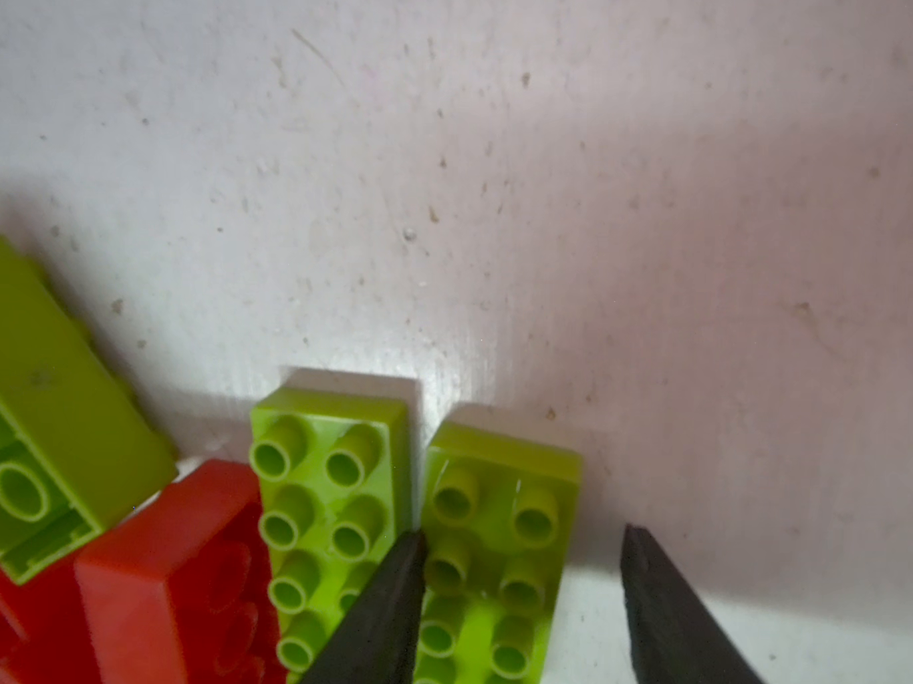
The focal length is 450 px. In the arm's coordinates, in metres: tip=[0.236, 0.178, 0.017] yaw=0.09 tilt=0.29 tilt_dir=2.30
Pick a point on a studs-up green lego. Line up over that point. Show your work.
Studs-up green lego: pixel (492, 508)
Spot straight below the gripper: (514, 554)
Gap right in the image ≈ -0.004 m
Gap up in the image ≈ 0.011 m
Image right, in the arm's axes = (cos(yaw), sin(yaw)) = (cos(0.09), sin(0.09)) = (0.996, 0.090)
Image up, in the arm's axes = (-sin(yaw), cos(yaw)) = (-0.090, 0.996)
Move = gap right × image right + gap up × image up = -0.004 × (0.996, 0.090) + 0.011 × (-0.090, 0.996) = (-0.005, 0.011) m
Goal = tip + move = (0.236, 0.178) + (-0.005, 0.011) = (0.231, 0.189) m
Distance to move = √((-0.005)² + 0.011²) = 0.012 m
Lined up to begin with (within 0.02 m)? 0.012 < 0.02, so yes
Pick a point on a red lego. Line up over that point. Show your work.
Red lego: pixel (181, 578)
Spot straight below the gripper: (514, 554)
Gap right in the image ≈ -0.061 m
Gap up in the image ≈ 0.002 m
Image right, in the arm's axes = (cos(yaw), sin(yaw)) = (cos(0.09), sin(0.09)) = (0.996, 0.090)
Image up, in the arm's axes = (-sin(yaw), cos(yaw)) = (-0.090, 0.996)
Move = gap right × image right + gap up × image up = -0.061 × (0.996, 0.090) + 0.002 × (-0.090, 0.996) = (-0.061, -0.003) m
Goal = tip + move = (0.236, 0.178) + (-0.061, -0.003) = (0.175, 0.175) m
Distance to move = √((-0.061)² + (-0.003)²) = 0.061 m
Lined up to begin with (within 0.02 m)? 0.061 ≥ 0.02, so no
